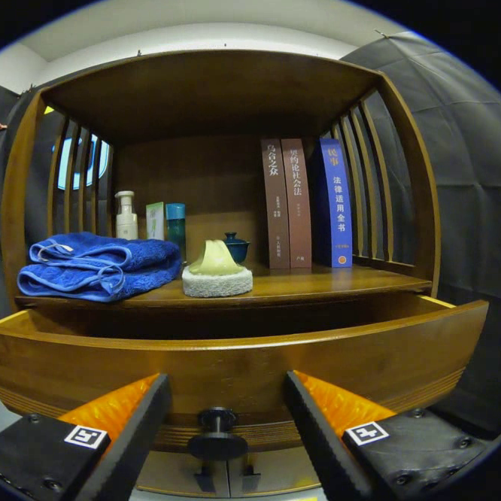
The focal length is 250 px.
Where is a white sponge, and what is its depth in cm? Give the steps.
Location: (202, 285)
Opposite edges: (182, 281), (252, 281)
Span in the image = 252 - 182 = 70 px
Physical span ≈ 6.8 cm
Depth = focal length · physical span / span in the image = 250 · 6.8 / 70 = 24.3 cm
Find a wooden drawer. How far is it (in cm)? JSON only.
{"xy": [387, 344], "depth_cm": 14.0}
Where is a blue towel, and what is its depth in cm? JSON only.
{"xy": [89, 266], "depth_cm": 22.6}
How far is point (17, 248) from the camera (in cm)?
23.0
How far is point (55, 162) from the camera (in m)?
0.283
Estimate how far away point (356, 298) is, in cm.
22.2
